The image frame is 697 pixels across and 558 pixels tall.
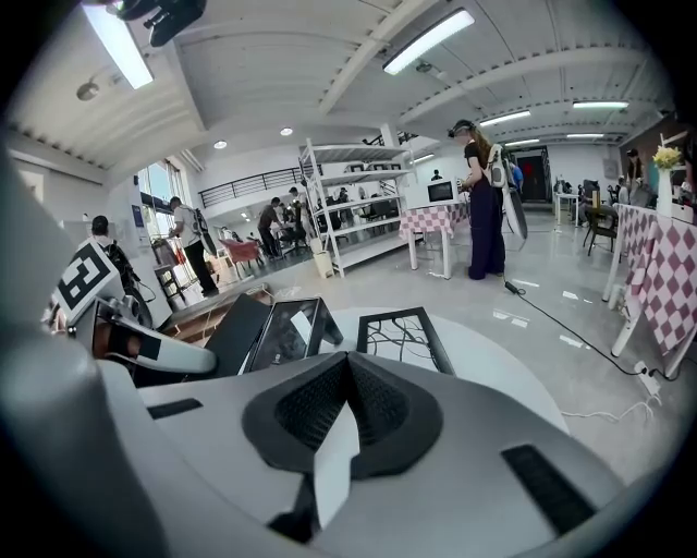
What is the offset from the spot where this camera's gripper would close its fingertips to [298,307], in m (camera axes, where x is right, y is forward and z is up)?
(-0.053, 0.083, 0.014)

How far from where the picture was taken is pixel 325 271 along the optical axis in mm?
2496

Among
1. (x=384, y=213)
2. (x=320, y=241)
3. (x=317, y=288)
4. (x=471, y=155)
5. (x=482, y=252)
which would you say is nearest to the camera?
(x=471, y=155)

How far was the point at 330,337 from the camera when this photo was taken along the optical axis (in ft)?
0.756

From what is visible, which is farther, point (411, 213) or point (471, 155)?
point (411, 213)

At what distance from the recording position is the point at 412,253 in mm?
1965

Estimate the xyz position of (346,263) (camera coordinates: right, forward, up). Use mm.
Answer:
(-34, 2397, 171)

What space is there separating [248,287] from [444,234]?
2605mm

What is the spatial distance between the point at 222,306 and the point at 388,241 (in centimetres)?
293.3

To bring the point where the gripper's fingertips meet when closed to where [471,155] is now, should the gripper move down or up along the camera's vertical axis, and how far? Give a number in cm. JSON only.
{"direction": "up", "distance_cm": 110.1}

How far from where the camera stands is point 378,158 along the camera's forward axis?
2.755 meters

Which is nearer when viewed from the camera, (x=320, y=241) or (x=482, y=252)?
(x=482, y=252)

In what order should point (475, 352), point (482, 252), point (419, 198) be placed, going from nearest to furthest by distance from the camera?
point (475, 352) < point (482, 252) < point (419, 198)

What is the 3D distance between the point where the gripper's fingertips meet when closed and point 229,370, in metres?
0.132

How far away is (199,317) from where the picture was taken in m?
1.757

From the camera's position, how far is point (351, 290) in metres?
1.941

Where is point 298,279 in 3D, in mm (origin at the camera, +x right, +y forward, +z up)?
(-810, 2587, -76)

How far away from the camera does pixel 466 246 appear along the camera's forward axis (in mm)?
2399

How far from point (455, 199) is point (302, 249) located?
3367 millimetres

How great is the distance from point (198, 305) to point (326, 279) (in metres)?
1.989

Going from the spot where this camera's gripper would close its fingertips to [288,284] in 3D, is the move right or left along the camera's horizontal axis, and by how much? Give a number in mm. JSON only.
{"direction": "left", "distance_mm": 959}

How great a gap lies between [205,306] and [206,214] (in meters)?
6.208

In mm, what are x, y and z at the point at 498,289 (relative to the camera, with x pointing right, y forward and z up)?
(1390, 1225, -135)

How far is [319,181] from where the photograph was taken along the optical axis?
76.38 inches

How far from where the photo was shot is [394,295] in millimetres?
1612

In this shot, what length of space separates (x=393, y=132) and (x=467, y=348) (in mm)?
4112

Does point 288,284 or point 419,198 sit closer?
point 419,198
